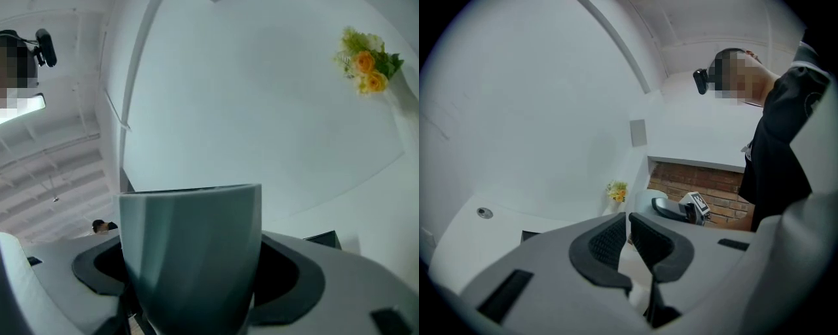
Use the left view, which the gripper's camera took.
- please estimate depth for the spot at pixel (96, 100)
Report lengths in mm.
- 1574 mm
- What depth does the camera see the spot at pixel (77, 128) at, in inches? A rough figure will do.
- 67 in
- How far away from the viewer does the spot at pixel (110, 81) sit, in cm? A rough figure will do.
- 101 cm
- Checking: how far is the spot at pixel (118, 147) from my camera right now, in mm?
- 1456 mm
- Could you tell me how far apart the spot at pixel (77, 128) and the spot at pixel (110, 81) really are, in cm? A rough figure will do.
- 165 cm
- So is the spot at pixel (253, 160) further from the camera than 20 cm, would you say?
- yes
